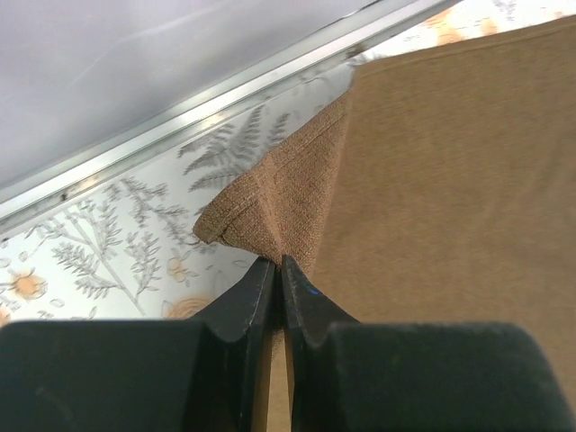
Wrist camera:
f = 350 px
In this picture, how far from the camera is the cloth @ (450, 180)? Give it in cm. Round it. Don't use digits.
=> Thirty centimetres
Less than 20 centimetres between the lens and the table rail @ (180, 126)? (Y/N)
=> N
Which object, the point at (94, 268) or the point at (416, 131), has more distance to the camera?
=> The point at (416, 131)
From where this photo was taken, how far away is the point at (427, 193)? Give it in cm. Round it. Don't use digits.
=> Thirty centimetres
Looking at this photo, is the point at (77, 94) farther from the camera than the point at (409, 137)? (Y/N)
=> N
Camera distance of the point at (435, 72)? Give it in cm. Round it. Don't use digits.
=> Twenty-nine centimetres
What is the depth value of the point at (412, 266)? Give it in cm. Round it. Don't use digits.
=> Thirty centimetres
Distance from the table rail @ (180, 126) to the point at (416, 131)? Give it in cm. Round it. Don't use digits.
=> Nineteen centimetres
